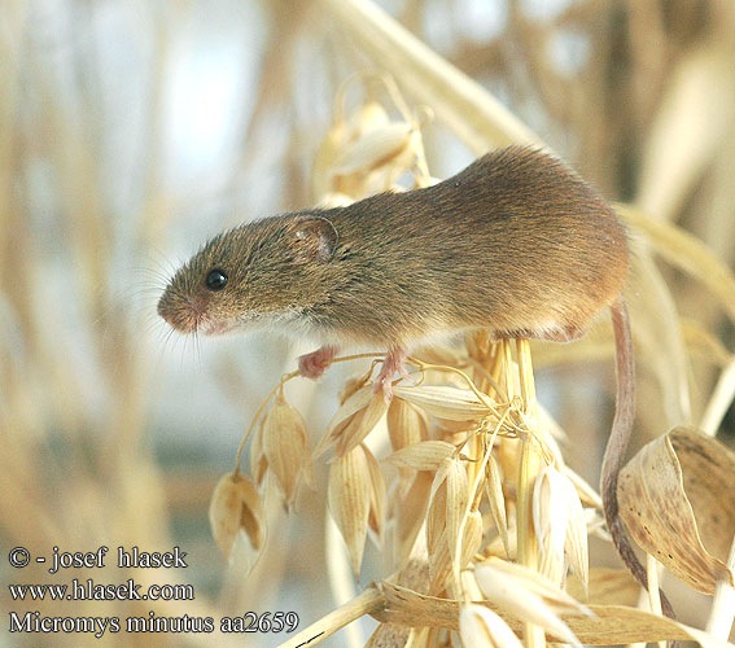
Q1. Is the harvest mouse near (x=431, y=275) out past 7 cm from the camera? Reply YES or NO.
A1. YES.

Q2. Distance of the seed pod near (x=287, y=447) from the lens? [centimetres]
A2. 15.3 cm.

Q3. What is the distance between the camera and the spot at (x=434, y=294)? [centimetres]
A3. 16.3 cm.

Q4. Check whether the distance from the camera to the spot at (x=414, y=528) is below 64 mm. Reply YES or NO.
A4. NO.

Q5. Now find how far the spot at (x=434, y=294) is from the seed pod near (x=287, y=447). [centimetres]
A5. 3.1 cm.

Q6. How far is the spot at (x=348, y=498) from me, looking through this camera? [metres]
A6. 0.153 m.

